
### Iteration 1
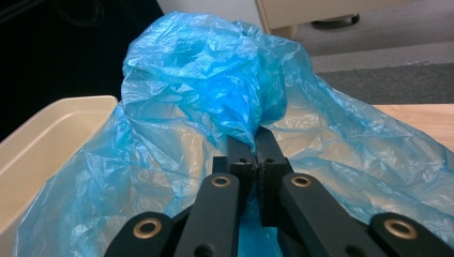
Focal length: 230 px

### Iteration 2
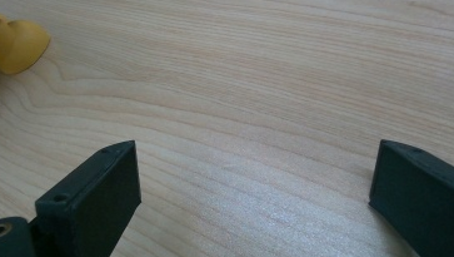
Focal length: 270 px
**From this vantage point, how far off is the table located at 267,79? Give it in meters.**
approximately 0.14 metres

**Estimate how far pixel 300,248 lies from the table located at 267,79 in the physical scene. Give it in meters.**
approximately 0.08 metres

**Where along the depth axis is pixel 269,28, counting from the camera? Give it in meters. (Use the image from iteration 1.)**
approximately 1.53 metres

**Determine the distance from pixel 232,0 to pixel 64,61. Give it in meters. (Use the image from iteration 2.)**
approximately 0.13 metres

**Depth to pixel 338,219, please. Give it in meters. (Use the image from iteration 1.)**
approximately 0.06 metres

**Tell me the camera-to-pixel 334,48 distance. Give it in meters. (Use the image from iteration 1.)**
approximately 1.63 metres

